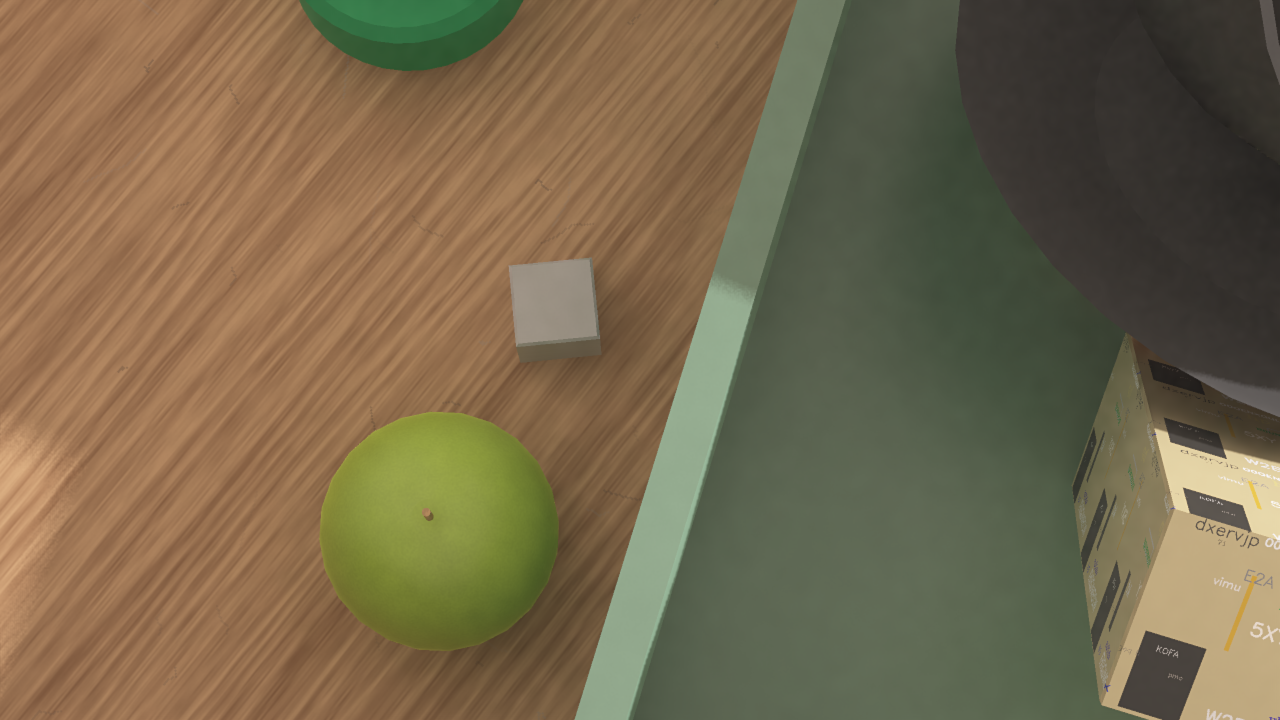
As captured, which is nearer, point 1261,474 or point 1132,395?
point 1261,474

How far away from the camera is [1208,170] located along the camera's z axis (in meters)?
0.645

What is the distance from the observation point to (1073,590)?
697mm

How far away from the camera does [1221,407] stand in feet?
2.064

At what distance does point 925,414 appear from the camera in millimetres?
708

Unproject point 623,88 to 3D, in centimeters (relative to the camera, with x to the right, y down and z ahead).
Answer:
(-0.6, -9.2, 73.4)

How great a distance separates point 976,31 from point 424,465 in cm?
20.7

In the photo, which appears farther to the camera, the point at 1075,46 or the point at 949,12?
the point at 949,12

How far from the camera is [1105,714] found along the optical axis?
68.9 centimetres

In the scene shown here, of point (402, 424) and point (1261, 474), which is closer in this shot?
point (1261, 474)

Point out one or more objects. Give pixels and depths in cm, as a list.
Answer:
- cube [555, 310]: 69.1 cm

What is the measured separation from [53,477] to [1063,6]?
1.165ft

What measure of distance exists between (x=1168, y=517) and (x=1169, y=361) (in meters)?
0.063

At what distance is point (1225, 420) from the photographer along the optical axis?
0.617 metres

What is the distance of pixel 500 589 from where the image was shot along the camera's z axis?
0.644m

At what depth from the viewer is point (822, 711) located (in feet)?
2.261

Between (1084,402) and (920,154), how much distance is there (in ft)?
0.324

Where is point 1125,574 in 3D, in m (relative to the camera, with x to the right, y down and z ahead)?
(0.127, 0.056, 0.566)
